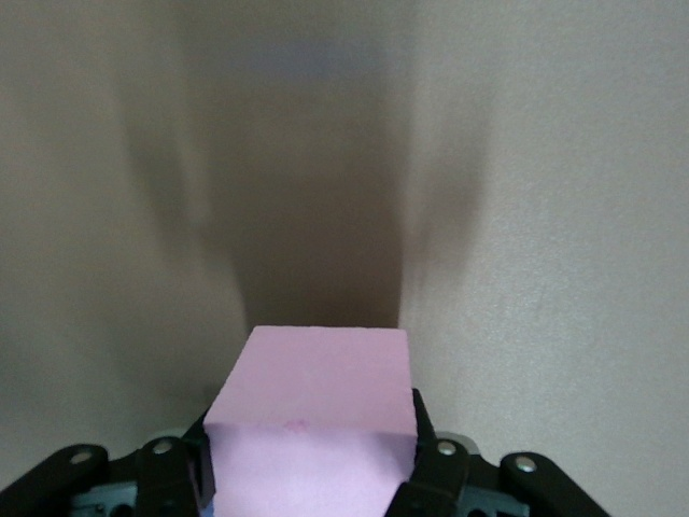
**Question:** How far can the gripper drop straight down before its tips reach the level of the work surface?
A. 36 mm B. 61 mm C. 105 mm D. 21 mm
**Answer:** A.

